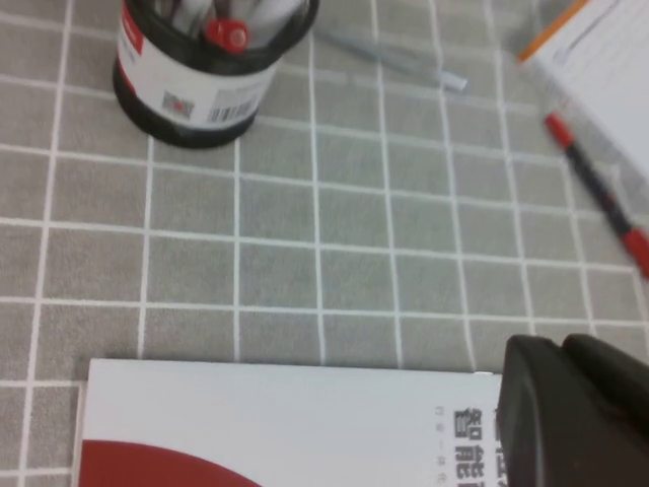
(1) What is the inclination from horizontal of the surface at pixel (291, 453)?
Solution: 1°.
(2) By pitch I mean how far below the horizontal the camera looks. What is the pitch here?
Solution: 62°.
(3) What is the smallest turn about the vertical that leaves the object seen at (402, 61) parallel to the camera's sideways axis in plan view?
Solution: 10°.
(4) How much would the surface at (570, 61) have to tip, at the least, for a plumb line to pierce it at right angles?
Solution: 1°.
